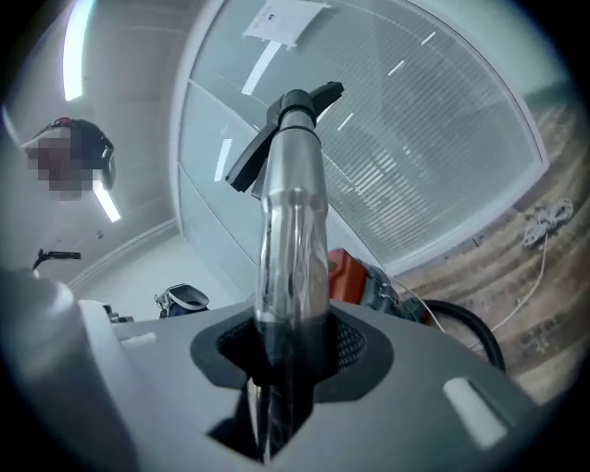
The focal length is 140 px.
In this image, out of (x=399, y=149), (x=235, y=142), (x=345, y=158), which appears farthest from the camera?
(x=235, y=142)

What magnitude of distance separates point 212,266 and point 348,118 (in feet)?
9.639

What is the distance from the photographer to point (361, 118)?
45.3 cm

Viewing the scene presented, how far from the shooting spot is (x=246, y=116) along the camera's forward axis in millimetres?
685

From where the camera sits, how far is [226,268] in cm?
205.3

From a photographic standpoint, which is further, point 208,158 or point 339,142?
point 208,158

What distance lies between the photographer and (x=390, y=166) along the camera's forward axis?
49.6 cm

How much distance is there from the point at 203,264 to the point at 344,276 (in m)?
3.503

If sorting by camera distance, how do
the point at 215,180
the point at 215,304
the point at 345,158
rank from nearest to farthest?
the point at 345,158 → the point at 215,180 → the point at 215,304

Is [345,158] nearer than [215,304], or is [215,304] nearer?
[345,158]

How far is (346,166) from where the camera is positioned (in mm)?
593

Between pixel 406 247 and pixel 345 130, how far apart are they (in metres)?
0.651

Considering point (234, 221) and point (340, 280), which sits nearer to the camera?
point (340, 280)

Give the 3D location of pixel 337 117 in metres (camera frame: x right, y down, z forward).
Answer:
(0.194, -0.539, 0.495)

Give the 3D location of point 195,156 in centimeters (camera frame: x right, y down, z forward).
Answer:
(-104.3, -82.8, 115.0)

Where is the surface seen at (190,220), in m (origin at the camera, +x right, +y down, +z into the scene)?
(-1.800, -0.256, 2.047)

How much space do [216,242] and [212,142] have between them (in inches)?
51.04

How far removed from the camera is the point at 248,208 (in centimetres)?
108.2

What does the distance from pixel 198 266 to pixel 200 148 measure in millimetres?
2721

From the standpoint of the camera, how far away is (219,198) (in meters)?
1.251

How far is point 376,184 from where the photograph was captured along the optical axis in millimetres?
565

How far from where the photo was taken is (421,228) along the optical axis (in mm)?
532

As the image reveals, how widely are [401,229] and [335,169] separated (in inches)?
17.58
